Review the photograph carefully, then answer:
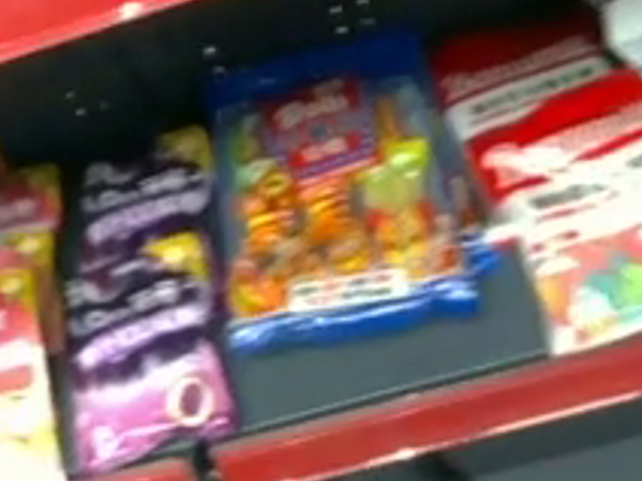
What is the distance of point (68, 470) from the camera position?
2.173 feet

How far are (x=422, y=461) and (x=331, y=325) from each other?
16.02 inches

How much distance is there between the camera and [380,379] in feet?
2.097

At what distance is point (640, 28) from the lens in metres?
0.673

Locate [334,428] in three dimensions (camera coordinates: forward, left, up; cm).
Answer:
(63.9, -0.8, -12.2)

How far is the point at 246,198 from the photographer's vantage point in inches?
27.49

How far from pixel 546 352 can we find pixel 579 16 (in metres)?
0.262

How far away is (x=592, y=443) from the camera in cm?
98.3

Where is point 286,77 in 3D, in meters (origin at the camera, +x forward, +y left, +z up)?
(0.743, 0.026, 0.119)

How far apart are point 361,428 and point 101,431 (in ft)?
0.571

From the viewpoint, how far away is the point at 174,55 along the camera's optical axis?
0.751 metres

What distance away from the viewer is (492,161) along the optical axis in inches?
26.19

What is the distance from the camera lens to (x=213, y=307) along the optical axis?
687mm

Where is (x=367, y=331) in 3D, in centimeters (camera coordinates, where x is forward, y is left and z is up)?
(65.2, -3.0, -6.1)

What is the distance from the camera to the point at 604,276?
631 mm

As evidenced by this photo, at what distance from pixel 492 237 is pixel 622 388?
126 mm

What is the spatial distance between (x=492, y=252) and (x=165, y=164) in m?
0.254

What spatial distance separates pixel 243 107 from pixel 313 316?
0.181 meters
